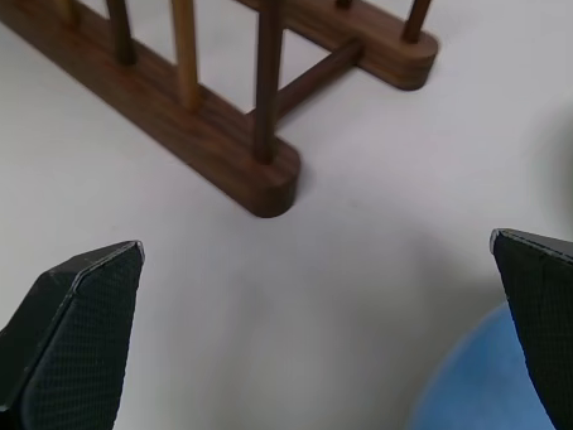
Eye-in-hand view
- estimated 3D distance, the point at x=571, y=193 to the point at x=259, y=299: 14 cm
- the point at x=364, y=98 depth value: 24 cm
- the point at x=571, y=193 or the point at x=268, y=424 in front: the point at x=268, y=424
